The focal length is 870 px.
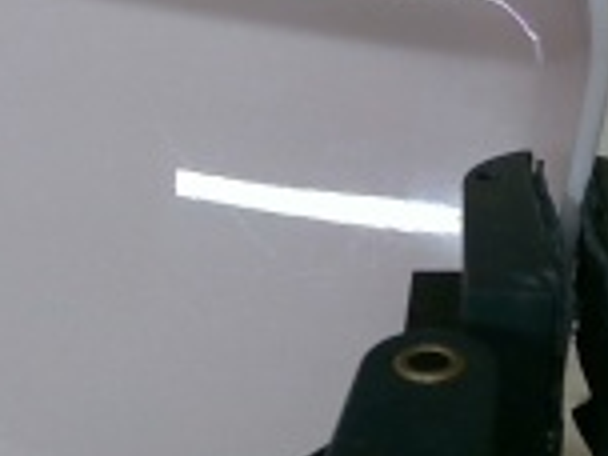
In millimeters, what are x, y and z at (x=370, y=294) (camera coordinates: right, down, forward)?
(14, 13, 175)

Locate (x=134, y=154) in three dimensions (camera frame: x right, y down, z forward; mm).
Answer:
(-36, -16, 200)

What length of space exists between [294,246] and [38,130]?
0.07 m

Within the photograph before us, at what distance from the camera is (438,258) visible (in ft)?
0.55

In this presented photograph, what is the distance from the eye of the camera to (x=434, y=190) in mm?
168

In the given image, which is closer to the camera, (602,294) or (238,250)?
(602,294)

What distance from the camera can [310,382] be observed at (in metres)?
0.18

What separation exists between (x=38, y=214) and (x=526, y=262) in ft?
0.50

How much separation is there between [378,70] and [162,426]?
89 mm

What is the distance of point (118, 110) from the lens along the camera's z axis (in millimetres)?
202

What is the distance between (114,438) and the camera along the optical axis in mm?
204

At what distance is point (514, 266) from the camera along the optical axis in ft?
0.27

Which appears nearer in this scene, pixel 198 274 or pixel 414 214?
pixel 414 214

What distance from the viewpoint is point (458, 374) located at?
0.07 metres

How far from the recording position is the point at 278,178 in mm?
185

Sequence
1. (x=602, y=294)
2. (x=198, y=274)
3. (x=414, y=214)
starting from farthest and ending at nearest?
(x=198, y=274), (x=414, y=214), (x=602, y=294)

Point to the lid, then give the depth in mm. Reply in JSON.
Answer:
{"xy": [74, 154], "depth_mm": 207}

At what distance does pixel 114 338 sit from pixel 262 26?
0.08 m
